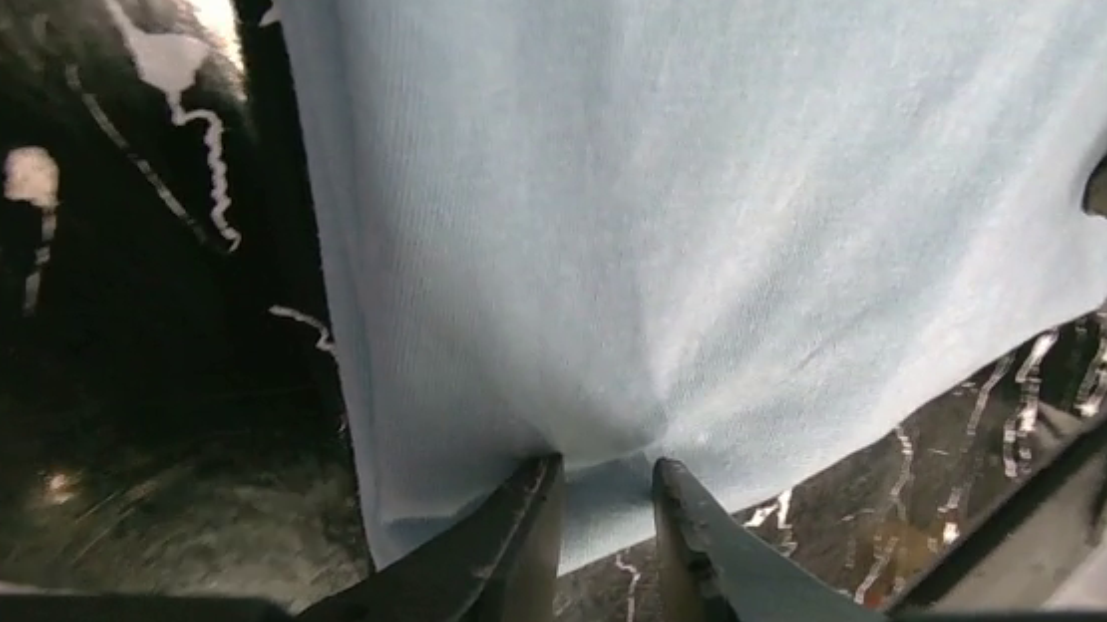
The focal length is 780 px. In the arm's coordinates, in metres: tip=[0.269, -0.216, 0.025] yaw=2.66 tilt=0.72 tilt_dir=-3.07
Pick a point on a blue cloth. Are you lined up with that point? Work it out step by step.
Blue cloth: at (699, 178)
Spot straight below the gripper: (584, 467)
Offset right in the image ≈ 0.024 m
Offset up in the image ≈ 0.054 m
Image right, in the arm's axes = (cos(yaw), sin(yaw)) = (cos(2.66), sin(2.66)) = (-0.886, 0.463)
Image up, in the arm's axes = (-sin(yaw), cos(yaw)) = (-0.463, -0.886)
Move = offset right * image right + offset up * image up = 0.024 * (-0.886, 0.463) + 0.054 * (-0.463, -0.886) = (-0.046, -0.037) m
Target = tip + move = (0.269, -0.216) + (-0.046, -0.037) = (0.223, -0.253) m
Length of the move = sqrt((-0.046)^2 + (-0.037)^2) = 0.059 m
Lined up (within 0.02 m)? 0.059 >= 0.02, so no
